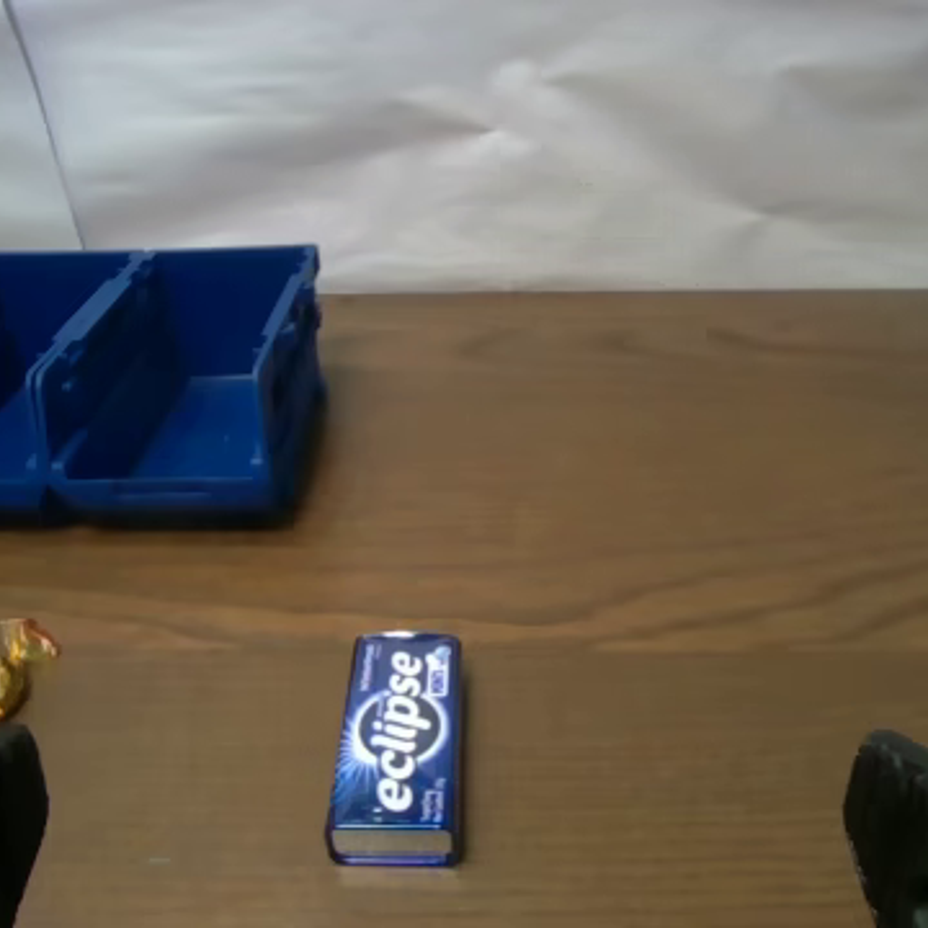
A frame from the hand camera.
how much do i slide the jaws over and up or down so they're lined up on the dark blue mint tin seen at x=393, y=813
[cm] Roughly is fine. Jog 2 cm to the left and 13 cm down.
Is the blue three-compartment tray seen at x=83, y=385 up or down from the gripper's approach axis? To aim directly at the blue three-compartment tray seen at x=83, y=385, the end effector must shift, in its own frame, down.
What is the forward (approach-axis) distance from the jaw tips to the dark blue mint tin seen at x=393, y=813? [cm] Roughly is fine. Something like 10 cm.
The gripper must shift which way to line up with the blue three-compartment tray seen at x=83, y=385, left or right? The blue three-compartment tray? left.
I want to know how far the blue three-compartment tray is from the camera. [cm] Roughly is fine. Roughly 39 cm.
